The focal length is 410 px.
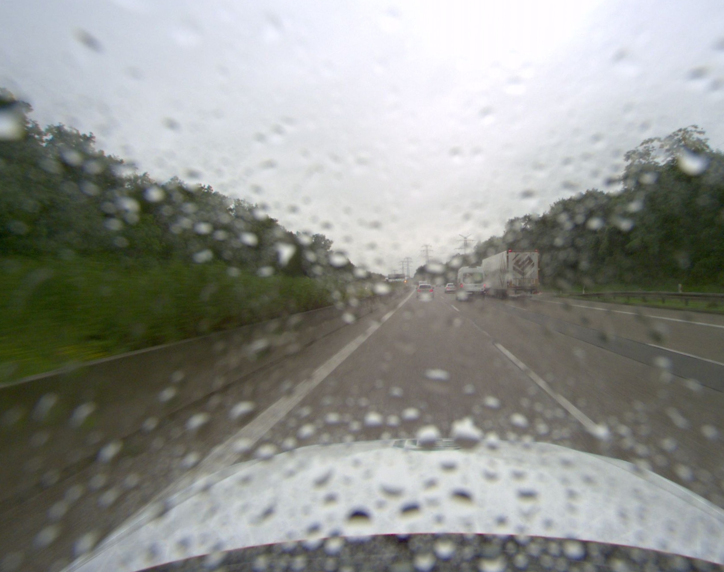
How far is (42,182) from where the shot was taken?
43.4 m

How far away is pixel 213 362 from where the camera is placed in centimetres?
630

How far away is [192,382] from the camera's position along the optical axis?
19.0ft

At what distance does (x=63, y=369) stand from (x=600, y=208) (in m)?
66.3

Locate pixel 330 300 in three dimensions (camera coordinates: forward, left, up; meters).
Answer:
(13.55, 0.87, -0.45)

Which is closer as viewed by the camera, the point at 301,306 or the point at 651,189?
the point at 301,306

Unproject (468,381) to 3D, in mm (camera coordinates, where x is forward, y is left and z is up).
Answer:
(6197, -1672, -1447)

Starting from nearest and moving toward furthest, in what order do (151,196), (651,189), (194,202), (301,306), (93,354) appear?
1. (93,354)
2. (301,306)
3. (651,189)
4. (151,196)
5. (194,202)

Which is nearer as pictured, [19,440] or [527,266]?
[19,440]

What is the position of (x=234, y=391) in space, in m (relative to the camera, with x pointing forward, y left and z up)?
(6.35, 1.77, -1.50)

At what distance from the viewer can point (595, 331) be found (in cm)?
1135

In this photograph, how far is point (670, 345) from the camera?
858 centimetres

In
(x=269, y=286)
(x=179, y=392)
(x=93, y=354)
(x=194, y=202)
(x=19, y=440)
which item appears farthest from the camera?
(x=194, y=202)

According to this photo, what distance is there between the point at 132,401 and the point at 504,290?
95.9 feet

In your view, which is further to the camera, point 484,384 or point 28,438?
point 484,384

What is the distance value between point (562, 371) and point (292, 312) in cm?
642

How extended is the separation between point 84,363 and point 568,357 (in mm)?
7582

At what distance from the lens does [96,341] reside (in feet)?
17.4

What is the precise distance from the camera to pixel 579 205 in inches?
2198

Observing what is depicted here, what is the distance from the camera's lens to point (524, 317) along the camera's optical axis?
30.1 m

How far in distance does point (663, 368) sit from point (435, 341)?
541 cm

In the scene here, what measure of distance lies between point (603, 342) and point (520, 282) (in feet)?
72.4

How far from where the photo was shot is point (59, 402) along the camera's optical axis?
400 centimetres
